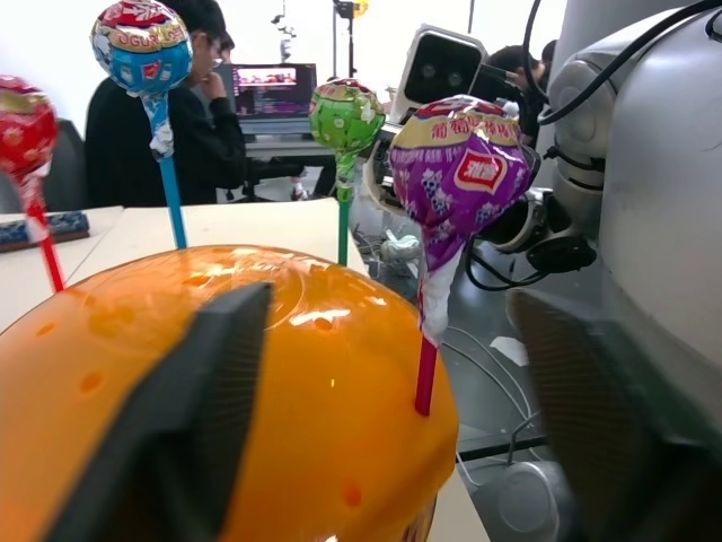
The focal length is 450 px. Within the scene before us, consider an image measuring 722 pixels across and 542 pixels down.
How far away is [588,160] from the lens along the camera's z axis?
35.4 cm

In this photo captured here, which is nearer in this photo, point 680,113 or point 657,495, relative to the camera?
point 657,495

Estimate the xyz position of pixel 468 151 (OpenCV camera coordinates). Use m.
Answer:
(0.025, -0.028, 0.103)

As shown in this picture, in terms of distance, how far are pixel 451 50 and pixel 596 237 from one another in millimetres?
210

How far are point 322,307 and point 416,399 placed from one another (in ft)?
0.14

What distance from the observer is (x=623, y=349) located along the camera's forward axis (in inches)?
2.82

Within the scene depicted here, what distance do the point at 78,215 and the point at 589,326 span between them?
85.3cm

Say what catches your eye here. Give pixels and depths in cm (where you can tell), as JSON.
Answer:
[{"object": "purple lollipop", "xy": [461, 153], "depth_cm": 10.4}, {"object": "seated person", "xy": [124, 148]}]

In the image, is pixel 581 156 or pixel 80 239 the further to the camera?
pixel 80 239

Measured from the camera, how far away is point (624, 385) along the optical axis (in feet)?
0.22

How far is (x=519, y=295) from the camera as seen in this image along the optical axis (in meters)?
0.11

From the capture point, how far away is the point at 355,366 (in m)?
0.13

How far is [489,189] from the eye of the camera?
10.4cm

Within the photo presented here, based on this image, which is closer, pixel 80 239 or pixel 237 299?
pixel 237 299

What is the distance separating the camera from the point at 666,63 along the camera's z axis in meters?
0.26

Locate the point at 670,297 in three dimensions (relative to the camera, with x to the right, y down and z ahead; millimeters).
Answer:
(178, 14, 253)

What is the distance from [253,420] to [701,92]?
272 millimetres

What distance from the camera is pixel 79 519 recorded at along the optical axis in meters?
0.05
